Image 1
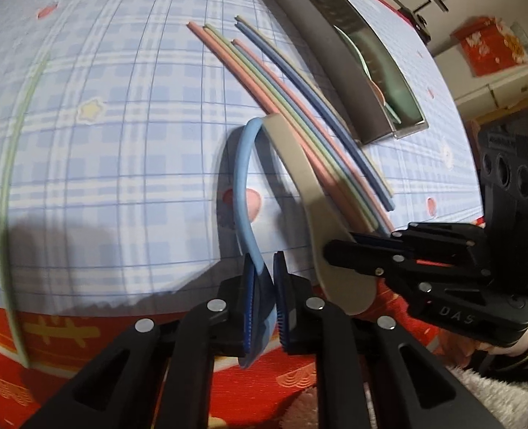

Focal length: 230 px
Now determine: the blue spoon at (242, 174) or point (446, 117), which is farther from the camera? Point (446, 117) is the farther one.
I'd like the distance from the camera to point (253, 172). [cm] Approximately 14.6 centimetres.
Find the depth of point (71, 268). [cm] Roughly 9.3 centimetres.
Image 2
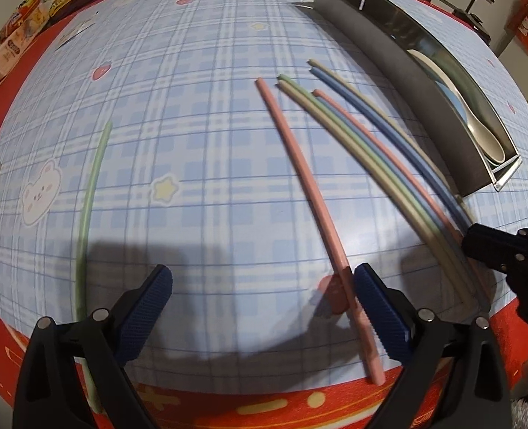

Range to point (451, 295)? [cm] Maybe 11.7 centimetres.
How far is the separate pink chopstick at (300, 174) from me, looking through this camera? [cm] Maybe 13.7 centimetres.
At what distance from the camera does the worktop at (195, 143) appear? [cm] Depth: 14.0 centimetres.
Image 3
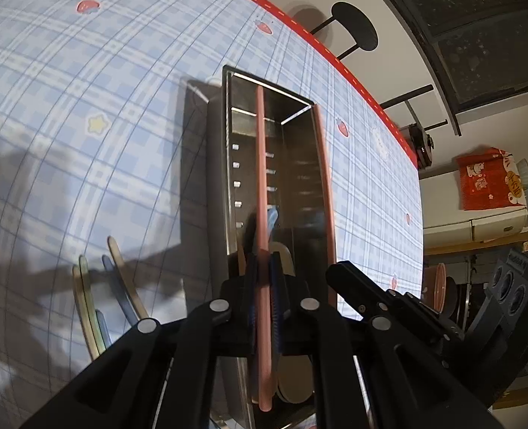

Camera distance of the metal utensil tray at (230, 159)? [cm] About 13.2 centimetres.
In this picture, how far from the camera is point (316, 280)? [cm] The camera is 18.4 centimetres from point (316, 280).
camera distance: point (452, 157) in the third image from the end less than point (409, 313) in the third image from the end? No
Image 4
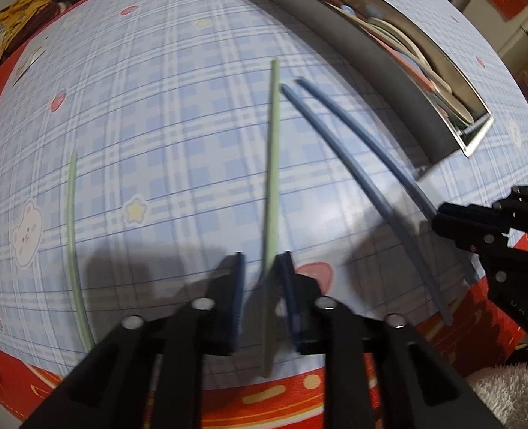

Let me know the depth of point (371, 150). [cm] Its depth is about 14.5 centimetres.
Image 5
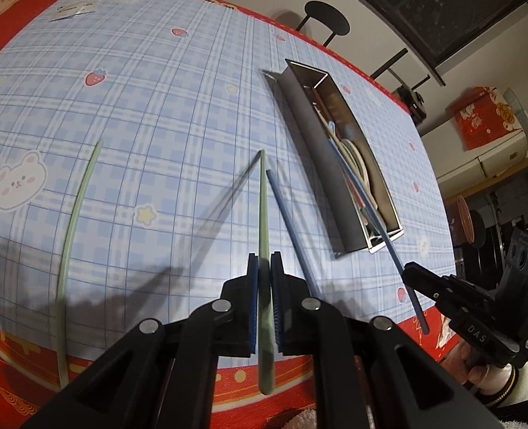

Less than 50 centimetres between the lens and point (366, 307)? Yes
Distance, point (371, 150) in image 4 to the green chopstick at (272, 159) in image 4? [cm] approx 7.0 centimetres
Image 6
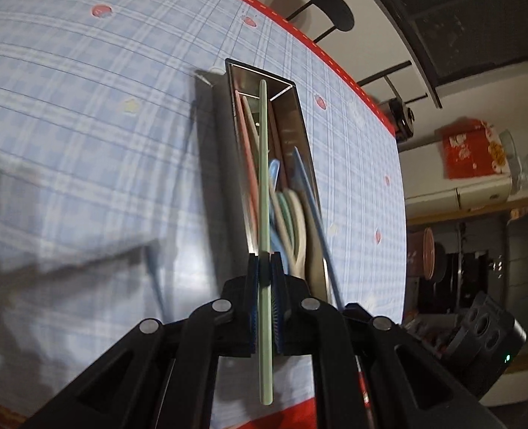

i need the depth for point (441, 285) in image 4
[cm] 13.1 centimetres or so.
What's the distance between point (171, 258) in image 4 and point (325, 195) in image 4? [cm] Best guess: 10.2 centimetres.
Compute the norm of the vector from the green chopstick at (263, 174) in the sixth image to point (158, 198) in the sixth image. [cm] Around 9.0 centimetres.
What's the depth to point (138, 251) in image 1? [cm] 11.2 centimetres from the camera.
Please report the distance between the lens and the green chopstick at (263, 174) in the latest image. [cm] That's 14.3 centimetres.
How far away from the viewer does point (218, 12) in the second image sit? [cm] That's 18.8 centimetres.
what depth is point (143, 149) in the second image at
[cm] It's roughly 13.9 centimetres from the lens.
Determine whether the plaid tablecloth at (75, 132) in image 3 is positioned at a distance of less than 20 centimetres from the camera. Yes
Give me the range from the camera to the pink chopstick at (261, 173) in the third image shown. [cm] I'd say 13.9 centimetres.
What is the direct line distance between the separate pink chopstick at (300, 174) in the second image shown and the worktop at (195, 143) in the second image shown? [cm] They're about 7.0 centimetres apart.
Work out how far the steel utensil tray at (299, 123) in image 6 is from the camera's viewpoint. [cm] That's 23.8 centimetres.
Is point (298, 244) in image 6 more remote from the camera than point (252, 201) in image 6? Yes
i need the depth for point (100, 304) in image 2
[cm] It's about 11.2 centimetres away.
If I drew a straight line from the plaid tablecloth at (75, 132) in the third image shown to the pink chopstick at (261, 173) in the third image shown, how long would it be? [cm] roughly 13.0 centimetres
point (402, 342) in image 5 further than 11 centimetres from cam No
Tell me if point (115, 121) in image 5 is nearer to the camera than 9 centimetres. No
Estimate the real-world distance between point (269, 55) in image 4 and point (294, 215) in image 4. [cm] About 13.3 centimetres.
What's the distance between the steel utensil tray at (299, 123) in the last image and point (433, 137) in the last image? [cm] The distance is about 209.8 centimetres.
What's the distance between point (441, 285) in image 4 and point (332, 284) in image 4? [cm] Somewhere around 9.4 centimetres.
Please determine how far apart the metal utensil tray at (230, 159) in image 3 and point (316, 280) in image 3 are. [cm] Just about 12.0 centimetres.
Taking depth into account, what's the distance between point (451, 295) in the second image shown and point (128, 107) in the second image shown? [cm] Somewhere around 28.4 centimetres.
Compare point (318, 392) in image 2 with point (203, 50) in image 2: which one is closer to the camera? Looks like point (318, 392) in image 2.
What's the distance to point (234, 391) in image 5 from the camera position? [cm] Somewhere near 15.6 centimetres.
